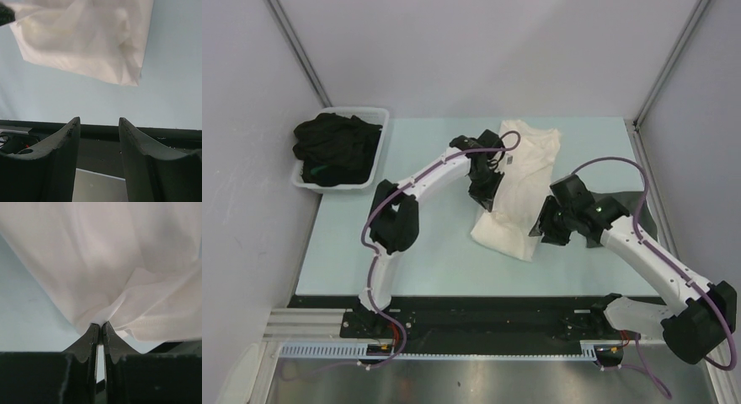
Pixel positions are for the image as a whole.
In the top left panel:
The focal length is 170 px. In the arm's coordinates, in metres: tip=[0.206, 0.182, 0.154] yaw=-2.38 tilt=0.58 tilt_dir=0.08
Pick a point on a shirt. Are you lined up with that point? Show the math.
Shirt: at (82, 37)
Where the gripper would land: (140, 73)
Gap right in the picture ≈ -0.066 m
Gap up in the picture ≈ 0.055 m
Picture right, in the arm's axes = (cos(yaw), sin(yaw)) = (cos(-2.38), sin(-2.38)) = (-0.724, -0.690)
Picture up, in the arm's axes = (-sin(yaw), cos(yaw)) = (0.690, -0.724)
Move = gap right × picture right + gap up × picture up = -0.066 × (-0.724, -0.690) + 0.055 × (0.690, -0.724) = (0.086, 0.006) m
New position = tip + move = (0.206, 0.182) + (0.086, 0.006) = (0.292, 0.188) m
Distance to move = √(0.086² + 0.006²) = 0.086 m
Lined up (within 0.02 m)? 0.086 ≥ 0.02, so no
